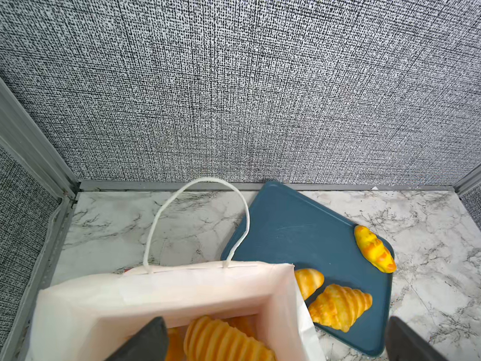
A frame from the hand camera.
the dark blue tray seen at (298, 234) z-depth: 53 cm
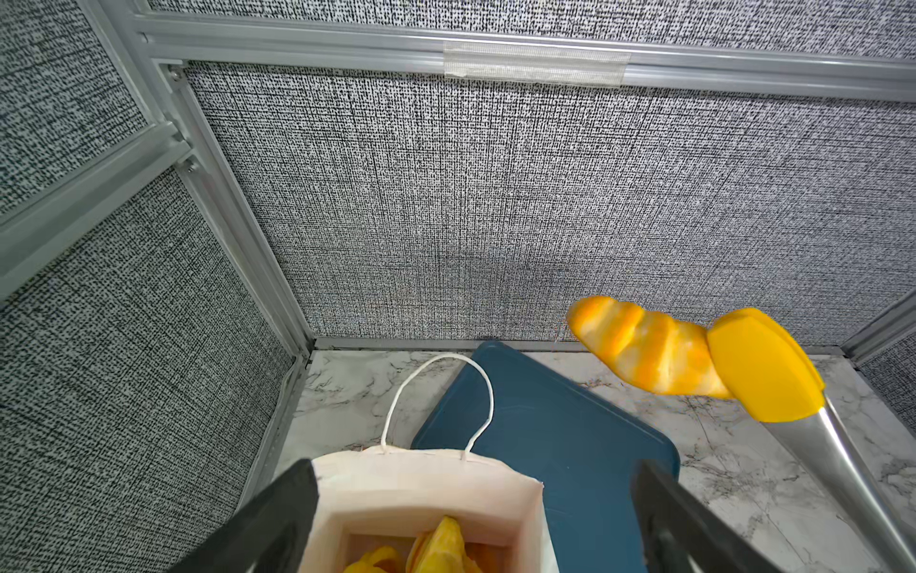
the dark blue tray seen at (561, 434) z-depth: 53 cm
